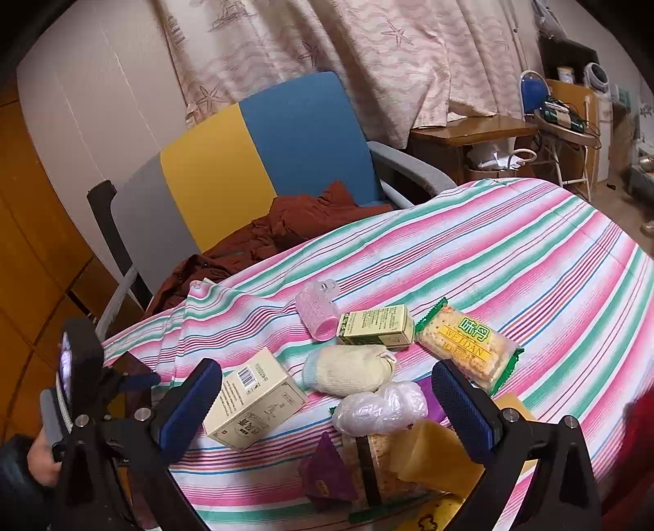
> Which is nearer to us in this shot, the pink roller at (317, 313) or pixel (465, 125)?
Of the two, the pink roller at (317, 313) and pixel (465, 125), the one nearest the camera is the pink roller at (317, 313).
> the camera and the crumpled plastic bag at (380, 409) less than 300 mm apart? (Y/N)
Y.
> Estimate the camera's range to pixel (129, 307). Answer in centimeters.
Measured from the camera, pixel (129, 307) is 106.0 cm away.
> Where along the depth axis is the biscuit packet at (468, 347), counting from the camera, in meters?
Along the camera's viewing axis, the biscuit packet at (468, 347) is 0.184 m out.
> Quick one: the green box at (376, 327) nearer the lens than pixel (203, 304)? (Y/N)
Y.
